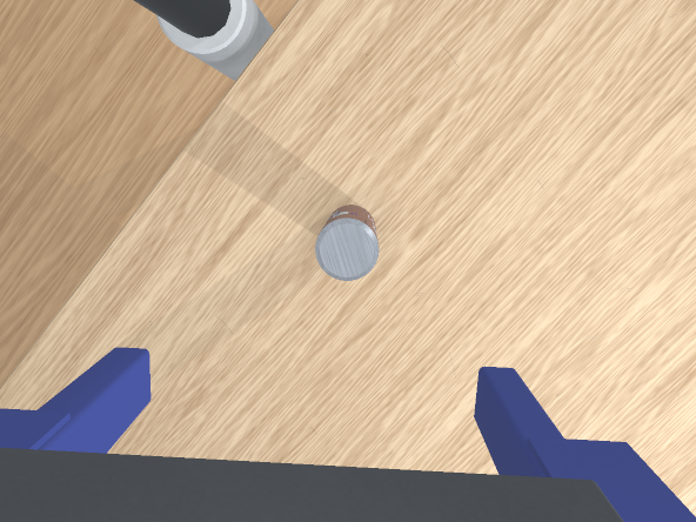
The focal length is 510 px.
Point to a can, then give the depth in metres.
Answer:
(348, 243), 0.420 metres

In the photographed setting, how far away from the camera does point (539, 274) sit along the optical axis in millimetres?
556

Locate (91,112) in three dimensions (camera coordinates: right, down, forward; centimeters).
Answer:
(-64.6, -37.4, 128.5)

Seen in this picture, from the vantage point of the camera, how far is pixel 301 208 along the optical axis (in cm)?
55.0

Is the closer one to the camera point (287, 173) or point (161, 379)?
point (287, 173)

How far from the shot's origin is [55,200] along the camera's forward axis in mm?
1332

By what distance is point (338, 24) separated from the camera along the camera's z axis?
20.17 inches

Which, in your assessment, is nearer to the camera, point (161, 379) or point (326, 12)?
point (326, 12)

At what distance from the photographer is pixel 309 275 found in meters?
0.56

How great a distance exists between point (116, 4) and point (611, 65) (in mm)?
1175

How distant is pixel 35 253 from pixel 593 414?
1.37m

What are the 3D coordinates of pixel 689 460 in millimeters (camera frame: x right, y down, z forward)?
(394, 230, 593)

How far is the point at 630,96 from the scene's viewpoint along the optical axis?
0.52 metres

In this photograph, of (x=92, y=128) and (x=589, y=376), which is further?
(x=92, y=128)

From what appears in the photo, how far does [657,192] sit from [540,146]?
13.4cm

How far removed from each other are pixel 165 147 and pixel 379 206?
3.046 ft

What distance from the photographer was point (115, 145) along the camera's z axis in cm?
130.0

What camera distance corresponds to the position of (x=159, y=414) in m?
0.60
